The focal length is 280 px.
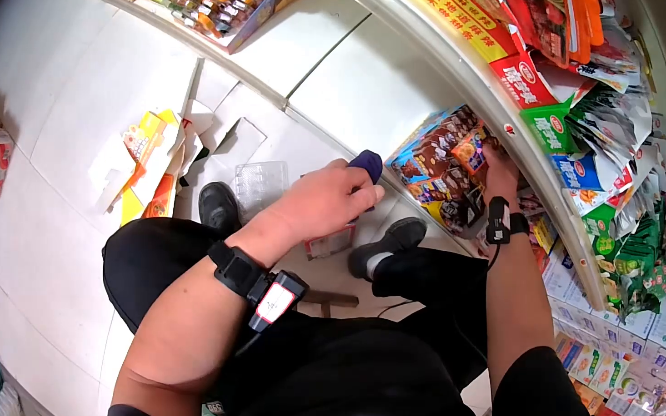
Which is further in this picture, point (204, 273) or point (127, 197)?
point (127, 197)

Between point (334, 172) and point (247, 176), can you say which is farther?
point (247, 176)

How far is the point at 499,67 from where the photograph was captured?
235 mm

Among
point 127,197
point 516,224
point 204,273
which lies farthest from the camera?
point 127,197

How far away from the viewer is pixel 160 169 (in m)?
0.622

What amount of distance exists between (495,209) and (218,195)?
630 millimetres

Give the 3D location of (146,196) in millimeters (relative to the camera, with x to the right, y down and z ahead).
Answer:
(-480, -44, 603)

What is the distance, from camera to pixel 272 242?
0.879 ft

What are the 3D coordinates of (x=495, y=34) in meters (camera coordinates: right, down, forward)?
(0.152, -0.179, 0.202)

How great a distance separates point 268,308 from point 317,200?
11.9 centimetres

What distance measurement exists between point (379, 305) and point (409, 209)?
324 millimetres

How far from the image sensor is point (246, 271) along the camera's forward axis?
24.7 cm

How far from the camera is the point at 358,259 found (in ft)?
2.651

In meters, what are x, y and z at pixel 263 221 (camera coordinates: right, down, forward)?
(-0.071, 0.013, 0.276)

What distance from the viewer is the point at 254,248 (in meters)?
0.258

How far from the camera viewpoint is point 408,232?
0.813 meters

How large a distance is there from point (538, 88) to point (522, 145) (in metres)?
0.096

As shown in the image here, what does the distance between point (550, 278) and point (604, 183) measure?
646 mm

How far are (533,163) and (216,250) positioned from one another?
39.7cm

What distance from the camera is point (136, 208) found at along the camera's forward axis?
59.9 cm

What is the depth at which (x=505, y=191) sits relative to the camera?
16.64 inches

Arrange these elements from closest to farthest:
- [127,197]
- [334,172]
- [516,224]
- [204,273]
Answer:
[204,273] → [334,172] → [516,224] → [127,197]
